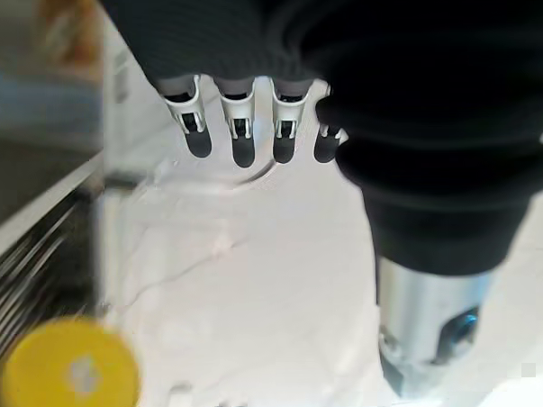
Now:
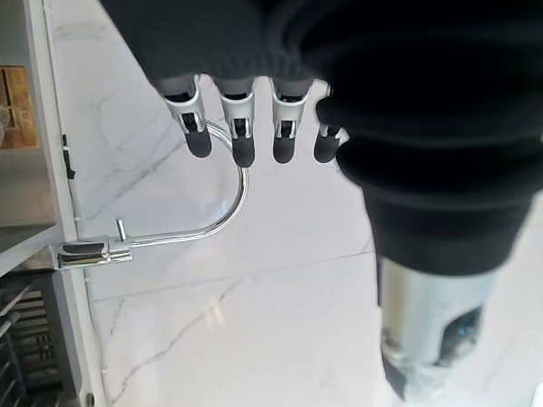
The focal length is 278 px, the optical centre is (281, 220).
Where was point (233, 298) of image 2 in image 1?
[244, 249]
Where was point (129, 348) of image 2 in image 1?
[147, 267]
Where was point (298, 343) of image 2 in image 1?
[292, 300]
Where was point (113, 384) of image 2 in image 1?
[128, 293]
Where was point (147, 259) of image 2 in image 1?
[174, 198]
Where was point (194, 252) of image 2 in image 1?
[218, 201]
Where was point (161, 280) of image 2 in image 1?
[184, 219]
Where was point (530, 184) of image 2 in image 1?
on the gripper
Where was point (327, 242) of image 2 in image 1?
[345, 221]
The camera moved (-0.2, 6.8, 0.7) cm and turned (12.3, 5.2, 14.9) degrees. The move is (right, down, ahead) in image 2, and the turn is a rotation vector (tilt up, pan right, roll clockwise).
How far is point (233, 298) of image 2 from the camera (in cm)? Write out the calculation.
In image 1: (244, 249)
Lens distortion: small
With the camera's turn undone = (244, 249) rotated by (-12.3, -5.2, -14.9) degrees = (233, 325)
Shift in y = 325 - 298 = 27 px
Pixels from centre = 325 - 220 = 105 px
Depth = (focal length × move down - pixels from centre × move ahead) / shift = (278 × 6.8 - 105 × 0.7) / 27 = (1890.4 - 73.5) / 27 = 1816.9 / 27 = 67.3 cm
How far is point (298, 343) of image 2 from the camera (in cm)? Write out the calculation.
In image 1: (292, 300)
Lens distortion: small
With the camera's turn undone = (292, 300) rotated by (-12.3, -5.2, -14.9) degrees = (297, 366)
Shift in y = 366 - 343 = 23 px
Pixels from centre = 366 - 220 = 146 px
Depth = (focal length × move down - pixels from centre × move ahead) / shift = (278 × 6.8 - 146 × 0.7) / 23 = (1890.4 - 102.2) / 23 = 1788.2 / 23 = 77.7 cm
